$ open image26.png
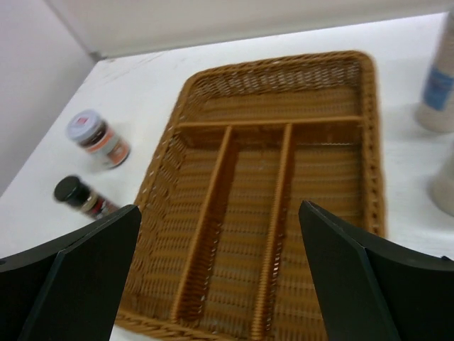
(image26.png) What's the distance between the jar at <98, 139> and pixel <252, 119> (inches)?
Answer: 10.1 inches
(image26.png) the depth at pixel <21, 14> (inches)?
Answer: 25.8 inches
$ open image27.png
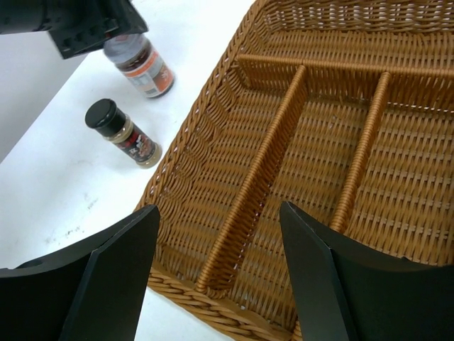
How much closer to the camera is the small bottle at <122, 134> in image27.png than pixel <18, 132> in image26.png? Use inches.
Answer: 13.2 inches
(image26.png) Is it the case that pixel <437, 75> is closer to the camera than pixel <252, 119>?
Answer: yes
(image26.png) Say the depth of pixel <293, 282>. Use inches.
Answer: 11.9 inches
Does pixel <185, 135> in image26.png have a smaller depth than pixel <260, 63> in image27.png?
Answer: no
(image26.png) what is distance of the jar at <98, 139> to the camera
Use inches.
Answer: 18.2 inches
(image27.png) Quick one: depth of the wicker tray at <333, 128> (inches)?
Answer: 12.3 inches
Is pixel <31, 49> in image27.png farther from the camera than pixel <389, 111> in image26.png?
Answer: yes
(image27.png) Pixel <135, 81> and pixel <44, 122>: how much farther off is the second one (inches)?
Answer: 4.9 inches
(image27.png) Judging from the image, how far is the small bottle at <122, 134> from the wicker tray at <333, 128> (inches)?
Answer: 9.7 inches
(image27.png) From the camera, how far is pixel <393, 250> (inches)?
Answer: 9.4 inches
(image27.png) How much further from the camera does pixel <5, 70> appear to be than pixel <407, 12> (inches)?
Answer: 9.2 inches
